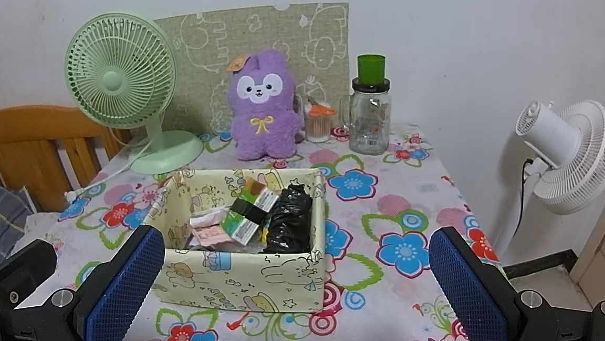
1. With the origin at the purple plush and x increasing to the left in the image, is the white fan's x coordinate positive or negative?
Negative.
2. The arm sets a ruler down so it separates the white fan from the purple plush. Which side of the ruler is the white fan on in the image, left or right?
Right.
